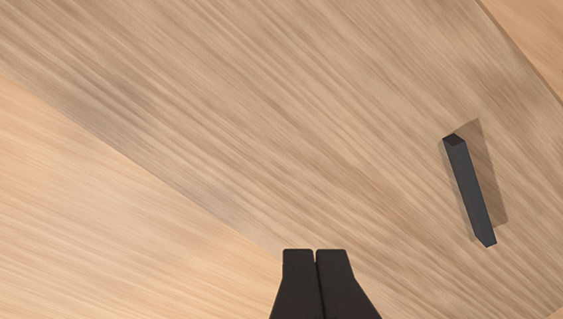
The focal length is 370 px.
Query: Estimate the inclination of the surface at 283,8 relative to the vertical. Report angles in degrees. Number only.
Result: 90
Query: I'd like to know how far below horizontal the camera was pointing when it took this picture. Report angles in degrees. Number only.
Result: 66
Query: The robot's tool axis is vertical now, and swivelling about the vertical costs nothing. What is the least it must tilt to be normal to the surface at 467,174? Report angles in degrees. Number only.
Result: 0
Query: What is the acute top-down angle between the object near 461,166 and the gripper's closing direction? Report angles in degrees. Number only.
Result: 63
